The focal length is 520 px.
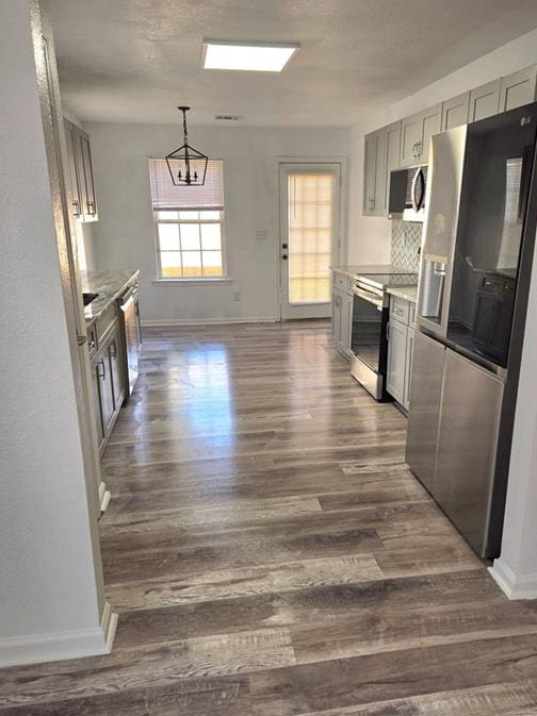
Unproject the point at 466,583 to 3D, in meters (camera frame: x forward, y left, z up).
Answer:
(2.10, -0.81, -0.93)

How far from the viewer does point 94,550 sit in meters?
1.78

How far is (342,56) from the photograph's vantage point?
3463 mm

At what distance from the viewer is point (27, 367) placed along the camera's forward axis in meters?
1.56

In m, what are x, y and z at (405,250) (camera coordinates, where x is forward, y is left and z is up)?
(5.09, -1.35, 1.06)

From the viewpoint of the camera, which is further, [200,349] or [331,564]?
[200,349]

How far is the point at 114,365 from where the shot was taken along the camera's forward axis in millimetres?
3686

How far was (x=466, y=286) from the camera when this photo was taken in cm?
222

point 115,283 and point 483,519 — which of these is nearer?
point 483,519

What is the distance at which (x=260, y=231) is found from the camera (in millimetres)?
6860

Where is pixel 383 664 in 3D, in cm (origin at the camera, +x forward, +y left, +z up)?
(174, -39, -104)

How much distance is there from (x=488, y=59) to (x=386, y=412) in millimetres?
2527

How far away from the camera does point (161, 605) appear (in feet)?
6.61

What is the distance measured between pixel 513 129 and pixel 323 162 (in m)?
5.15

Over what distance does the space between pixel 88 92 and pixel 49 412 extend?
3.97m

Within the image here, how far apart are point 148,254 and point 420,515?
5.22m

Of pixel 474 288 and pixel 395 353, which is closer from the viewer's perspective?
pixel 474 288

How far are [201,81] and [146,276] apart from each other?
310 centimetres

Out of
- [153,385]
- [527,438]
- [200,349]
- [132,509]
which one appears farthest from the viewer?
[200,349]

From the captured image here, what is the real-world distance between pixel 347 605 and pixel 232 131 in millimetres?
5972

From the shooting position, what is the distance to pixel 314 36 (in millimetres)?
3049

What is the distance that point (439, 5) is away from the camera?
2.60 meters

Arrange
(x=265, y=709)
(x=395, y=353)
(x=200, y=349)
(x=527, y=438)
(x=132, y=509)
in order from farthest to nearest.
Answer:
(x=200, y=349) → (x=395, y=353) → (x=132, y=509) → (x=527, y=438) → (x=265, y=709)
